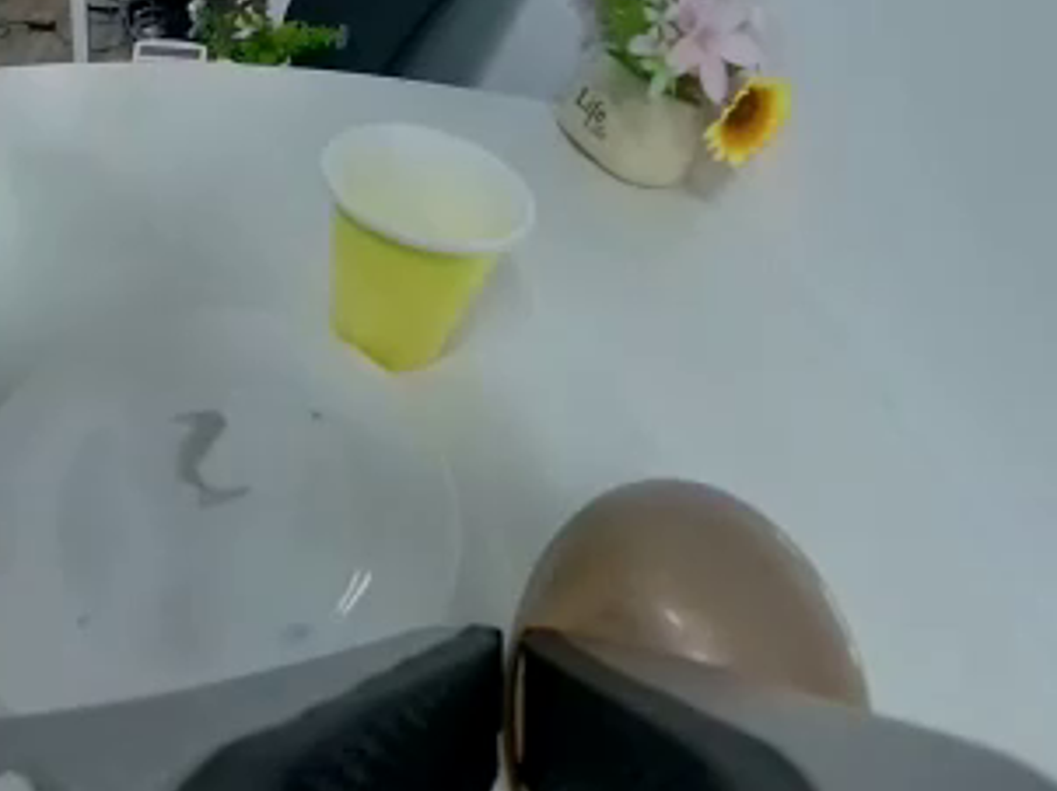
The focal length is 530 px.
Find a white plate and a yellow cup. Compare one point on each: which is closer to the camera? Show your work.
White plate: at (211, 498), depth ~ 14.5 cm
Yellow cup: at (428, 204), depth ~ 19.9 cm
Comparison: 14.5 < 19.9
Answer: white plate
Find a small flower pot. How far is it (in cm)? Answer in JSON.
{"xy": [645, 138], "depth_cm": 40.2}
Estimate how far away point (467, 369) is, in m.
0.22
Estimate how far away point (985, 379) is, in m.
0.30
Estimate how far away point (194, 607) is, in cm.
12.4
